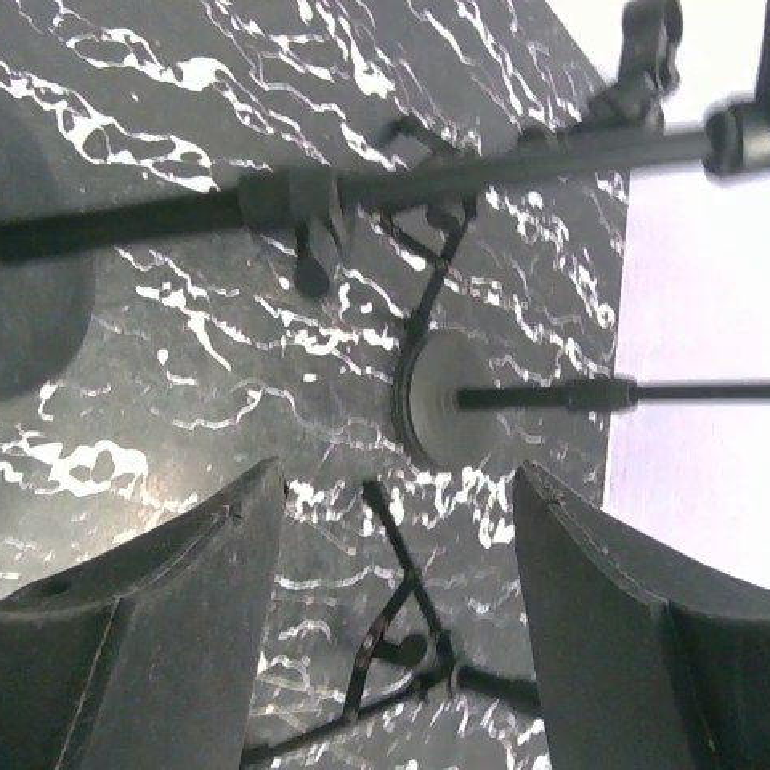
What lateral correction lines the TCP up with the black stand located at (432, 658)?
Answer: Roughly 0.7 in to the right.
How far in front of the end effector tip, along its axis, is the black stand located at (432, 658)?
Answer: Estimated 1.2 in.
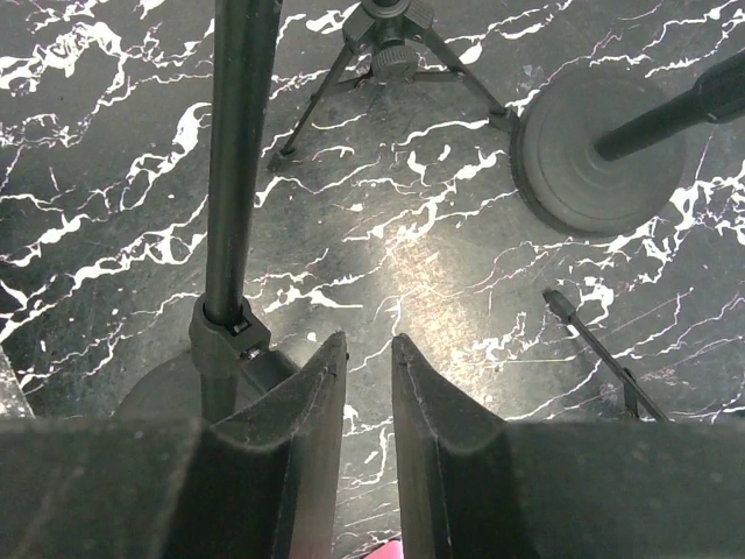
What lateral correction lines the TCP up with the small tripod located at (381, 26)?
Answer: Roughly 0.2 in to the right.
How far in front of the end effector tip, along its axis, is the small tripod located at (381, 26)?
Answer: Estimated 5.5 in.
